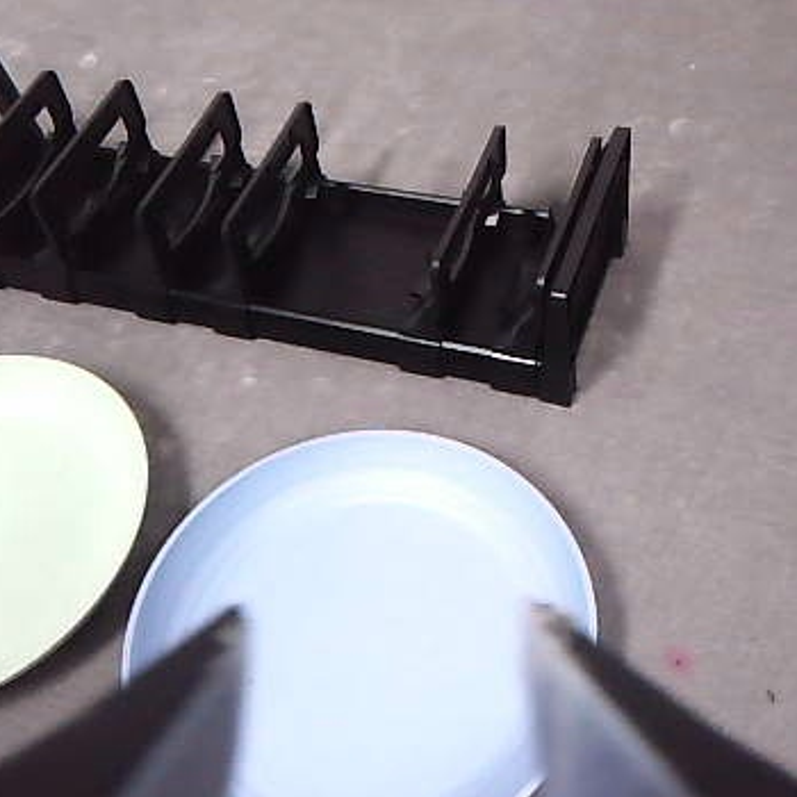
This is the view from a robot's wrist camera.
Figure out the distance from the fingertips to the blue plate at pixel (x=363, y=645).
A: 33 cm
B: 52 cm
A
